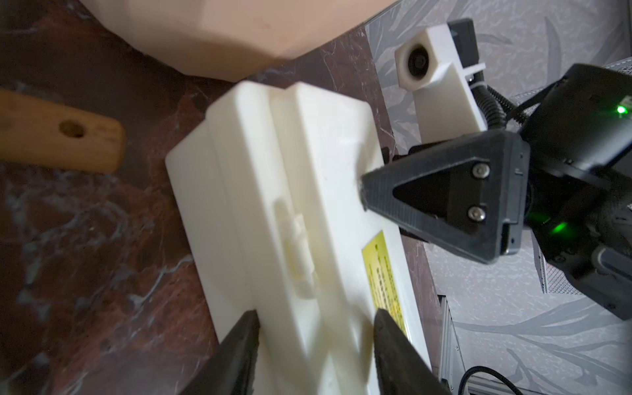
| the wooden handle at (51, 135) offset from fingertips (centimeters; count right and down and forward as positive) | (-9.1, -7.1, +1.5) |
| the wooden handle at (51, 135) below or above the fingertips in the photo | above |
